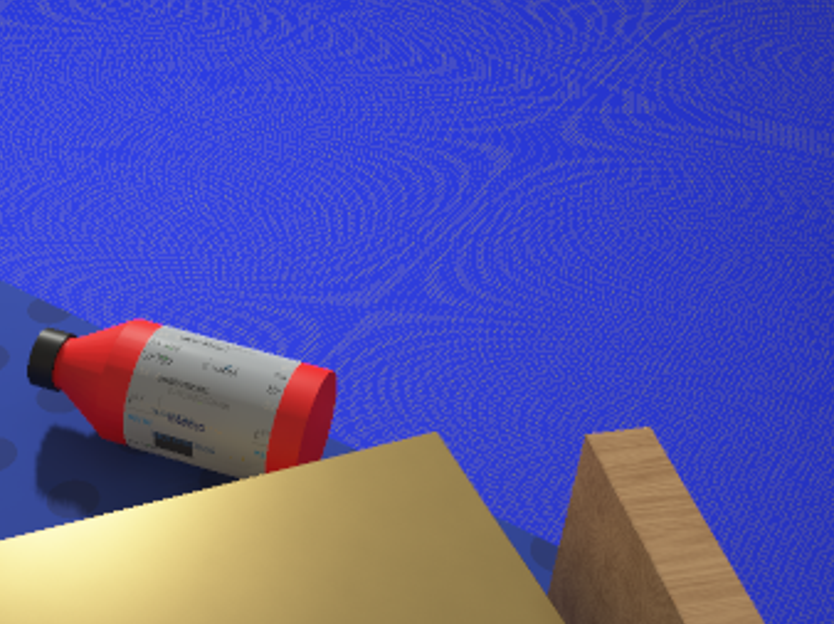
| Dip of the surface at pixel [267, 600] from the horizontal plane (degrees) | 0 |
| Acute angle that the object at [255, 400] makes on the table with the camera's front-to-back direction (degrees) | 79 |
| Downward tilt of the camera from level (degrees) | 38 |
